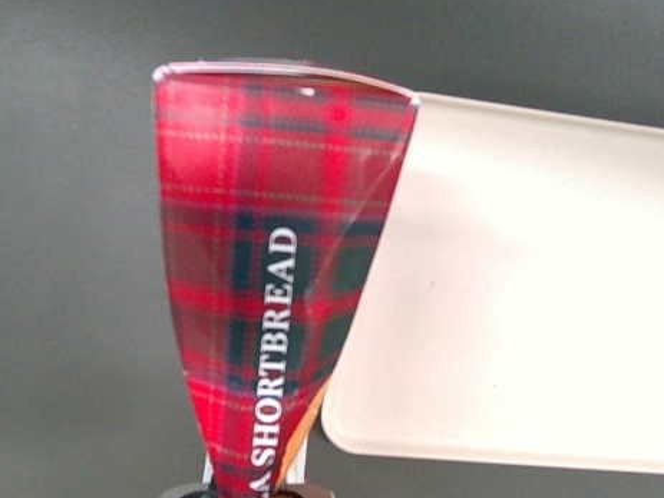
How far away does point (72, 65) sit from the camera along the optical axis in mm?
347

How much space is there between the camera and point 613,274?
0.432m

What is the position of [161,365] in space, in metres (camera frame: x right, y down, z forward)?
(-0.126, 0.086, 0.398)

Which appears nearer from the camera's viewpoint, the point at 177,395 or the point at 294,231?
the point at 294,231

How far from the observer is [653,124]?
0.410 m

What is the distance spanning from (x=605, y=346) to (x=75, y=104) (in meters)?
0.426

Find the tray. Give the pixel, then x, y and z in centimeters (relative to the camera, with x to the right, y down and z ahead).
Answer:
[545,299], at (16.0, 3.8, 42.9)

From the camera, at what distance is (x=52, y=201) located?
36.2cm

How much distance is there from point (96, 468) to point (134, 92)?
0.922ft

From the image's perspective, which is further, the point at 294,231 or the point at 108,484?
the point at 108,484

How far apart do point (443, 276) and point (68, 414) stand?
0.297 metres

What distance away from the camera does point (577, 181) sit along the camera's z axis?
16.20 inches

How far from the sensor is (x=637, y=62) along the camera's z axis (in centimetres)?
39.9

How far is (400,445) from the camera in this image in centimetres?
43.8

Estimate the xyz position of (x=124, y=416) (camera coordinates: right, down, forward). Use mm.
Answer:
(-157, 127, 403)

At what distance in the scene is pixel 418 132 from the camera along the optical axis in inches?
15.25

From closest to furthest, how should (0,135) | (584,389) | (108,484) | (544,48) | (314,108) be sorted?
(314,108) < (0,135) < (544,48) < (108,484) < (584,389)

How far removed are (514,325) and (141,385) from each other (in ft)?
0.933
